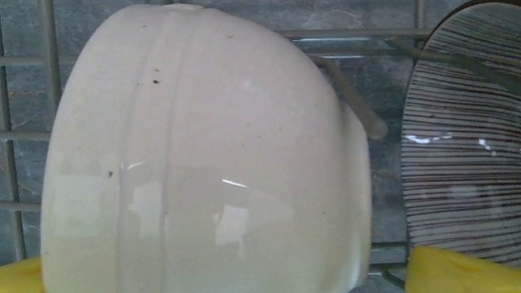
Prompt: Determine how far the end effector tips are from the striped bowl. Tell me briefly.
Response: The striped bowl sits 10.1 cm from the gripper's fingertips.

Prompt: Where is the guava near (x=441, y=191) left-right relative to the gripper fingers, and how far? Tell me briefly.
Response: I can't see the guava here.

